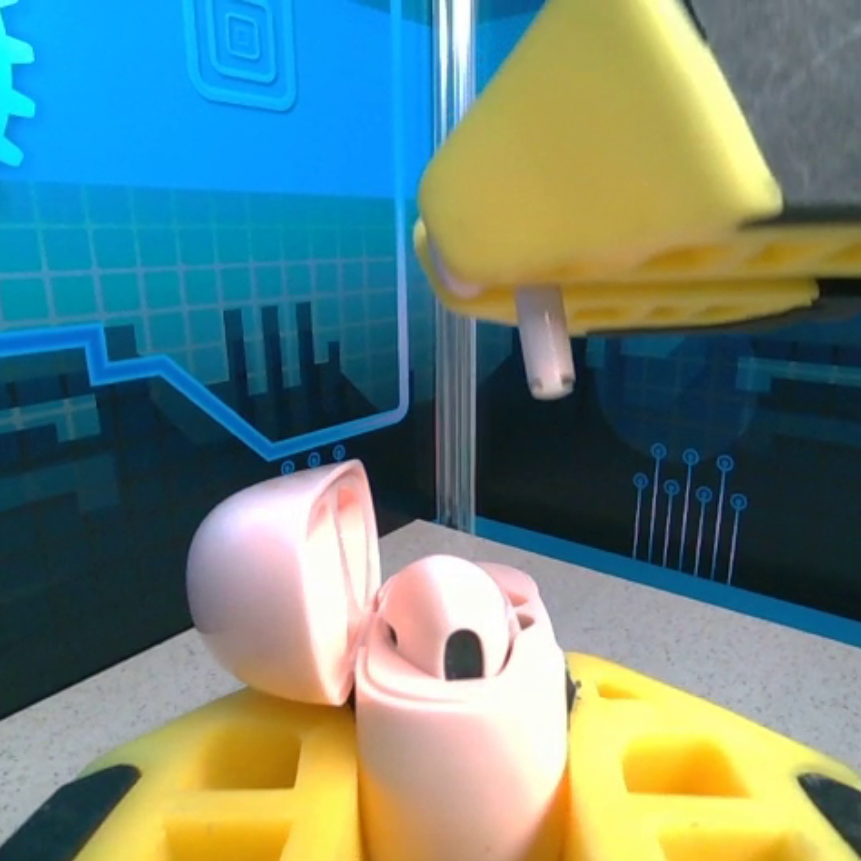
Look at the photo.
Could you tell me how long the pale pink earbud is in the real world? 1.4 cm.
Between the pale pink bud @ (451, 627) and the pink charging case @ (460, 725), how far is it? 0.8 cm.
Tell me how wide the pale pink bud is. 1.3 cm.
